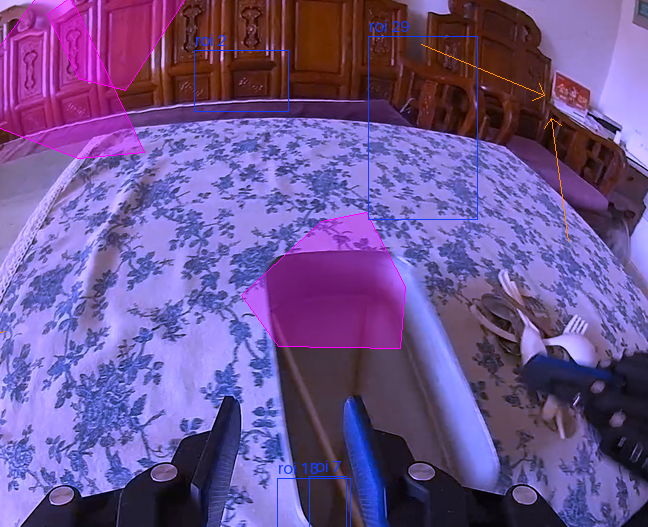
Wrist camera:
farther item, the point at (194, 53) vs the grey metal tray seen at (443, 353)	the point at (194, 53)
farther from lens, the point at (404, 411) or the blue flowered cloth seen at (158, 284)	the blue flowered cloth seen at (158, 284)
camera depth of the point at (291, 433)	21.9 cm
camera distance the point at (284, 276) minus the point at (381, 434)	19.0 cm
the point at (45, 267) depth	30.8 cm
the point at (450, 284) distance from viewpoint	36.1 cm
